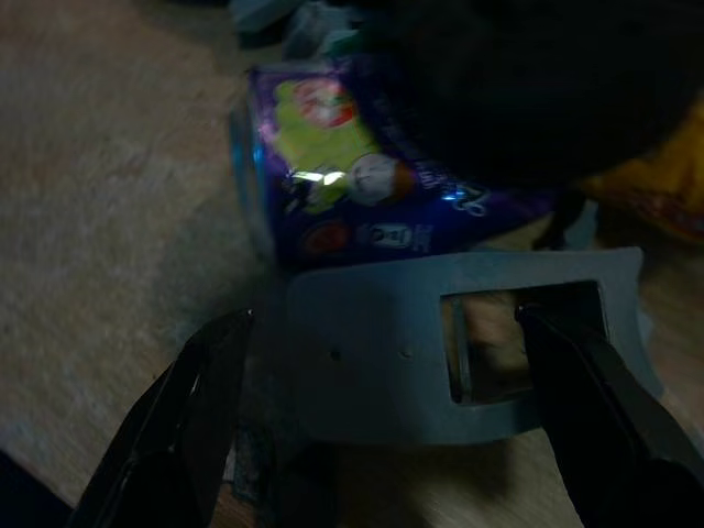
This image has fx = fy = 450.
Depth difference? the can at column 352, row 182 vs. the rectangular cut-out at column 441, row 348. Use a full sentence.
How much farther the can at column 352, row 182 is than the rectangular cut-out at column 441, row 348 from the camera: 2.1 cm.

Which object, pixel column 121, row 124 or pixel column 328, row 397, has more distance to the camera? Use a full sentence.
Of pixel column 121, row 124 and pixel column 328, row 397, the more remote from the camera is pixel column 121, row 124.

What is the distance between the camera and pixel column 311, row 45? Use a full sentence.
The camera is separated from pixel column 311, row 45 by 18.3 cm.

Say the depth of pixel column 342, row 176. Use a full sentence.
Relative to the camera, pixel column 342, row 176 sits at a depth of 13.0 cm.

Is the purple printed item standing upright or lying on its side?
Lying on its side

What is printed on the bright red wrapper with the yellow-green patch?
It's purple, not red

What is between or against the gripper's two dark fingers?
A grey plate-like part with an opening

